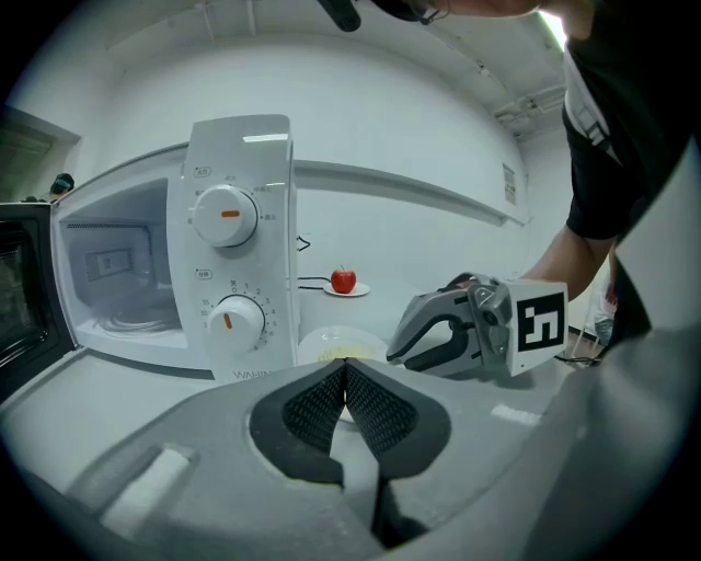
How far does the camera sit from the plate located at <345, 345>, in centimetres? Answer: 23.9 centimetres.
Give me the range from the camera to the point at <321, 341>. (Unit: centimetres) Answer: 24.2 centimetres.
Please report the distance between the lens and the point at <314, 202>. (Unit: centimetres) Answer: 119.5 centimetres.
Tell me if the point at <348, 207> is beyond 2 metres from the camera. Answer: No.
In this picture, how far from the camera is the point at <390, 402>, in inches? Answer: 2.4 inches.
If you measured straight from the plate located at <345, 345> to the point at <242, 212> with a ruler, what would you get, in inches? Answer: 8.5 inches.
